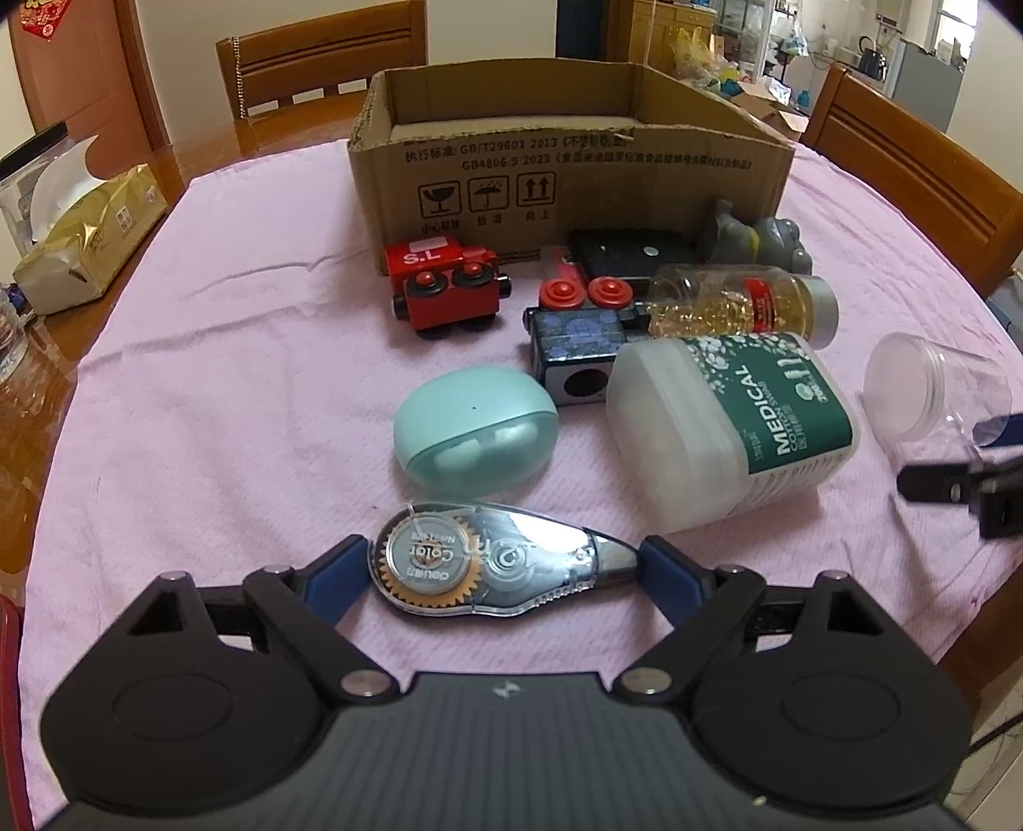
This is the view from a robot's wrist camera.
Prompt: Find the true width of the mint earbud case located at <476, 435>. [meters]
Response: About 0.058 m

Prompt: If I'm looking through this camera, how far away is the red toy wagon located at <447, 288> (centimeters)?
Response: About 19.5 cm

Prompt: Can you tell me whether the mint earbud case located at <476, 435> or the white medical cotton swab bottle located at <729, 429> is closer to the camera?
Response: The white medical cotton swab bottle

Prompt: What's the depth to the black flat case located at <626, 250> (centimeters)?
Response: About 22.5 cm

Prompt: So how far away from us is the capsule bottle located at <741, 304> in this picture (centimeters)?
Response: About 17.3 cm

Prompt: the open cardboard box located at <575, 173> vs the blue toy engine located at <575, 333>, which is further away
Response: The open cardboard box

